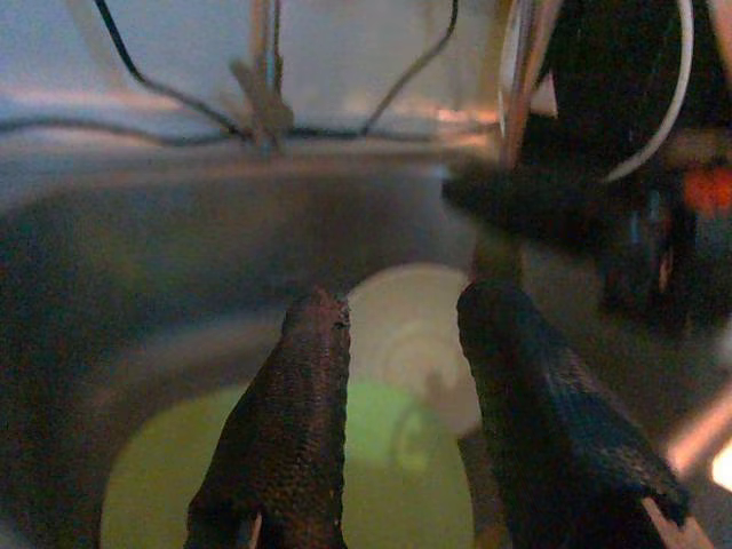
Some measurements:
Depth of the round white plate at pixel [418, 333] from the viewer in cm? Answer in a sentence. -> The camera is 45.2 centimetres from the round white plate at pixel [418, 333].
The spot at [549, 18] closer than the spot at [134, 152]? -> no
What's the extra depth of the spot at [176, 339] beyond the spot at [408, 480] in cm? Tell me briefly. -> Roughly 6.8 centimetres farther from the camera.
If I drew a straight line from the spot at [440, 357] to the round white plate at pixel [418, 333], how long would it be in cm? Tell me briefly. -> About 3.2 centimetres.
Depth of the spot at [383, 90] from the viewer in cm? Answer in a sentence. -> I'd say 57.4 centimetres.
